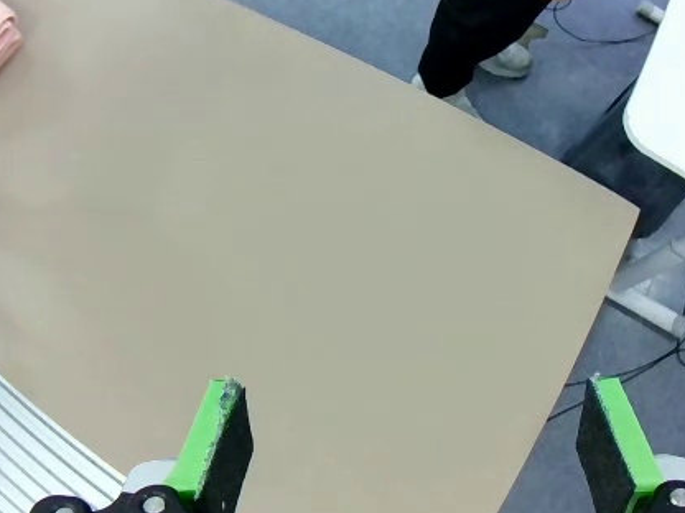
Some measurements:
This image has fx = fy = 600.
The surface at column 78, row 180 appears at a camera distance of 0.740 m.
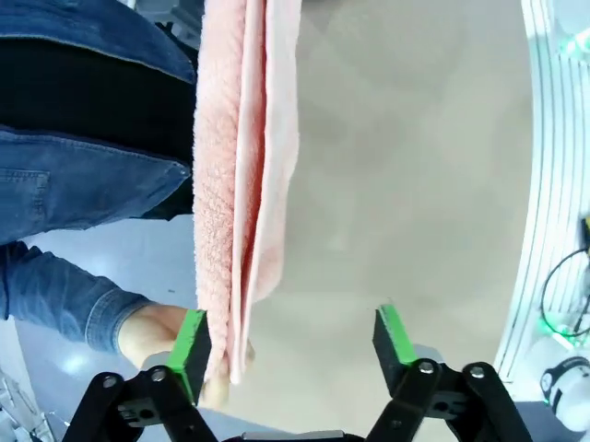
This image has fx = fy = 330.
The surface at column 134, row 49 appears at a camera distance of 0.385 m.
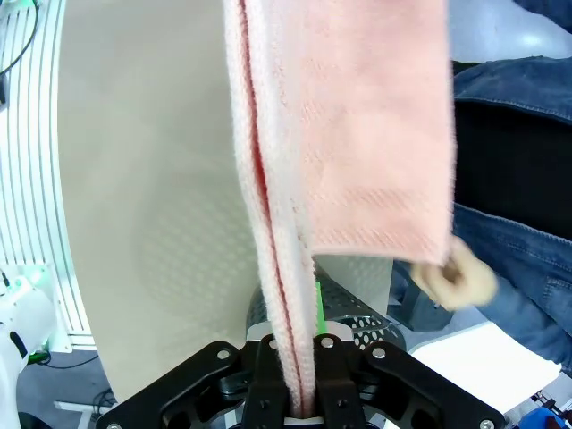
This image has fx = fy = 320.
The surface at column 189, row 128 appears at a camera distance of 0.471 m.
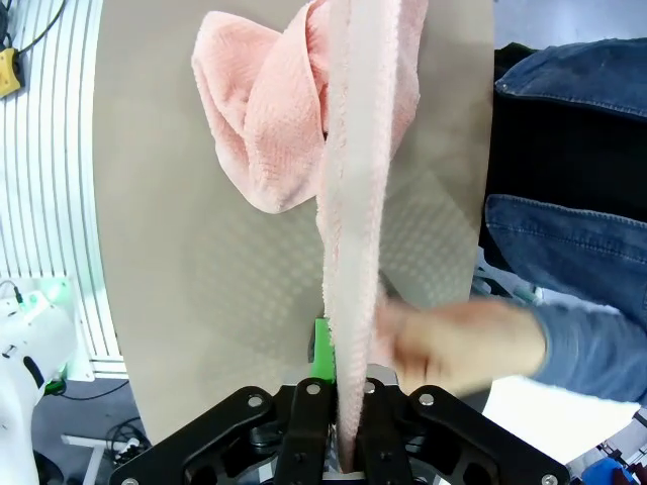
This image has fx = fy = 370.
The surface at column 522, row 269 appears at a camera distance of 0.509 m.
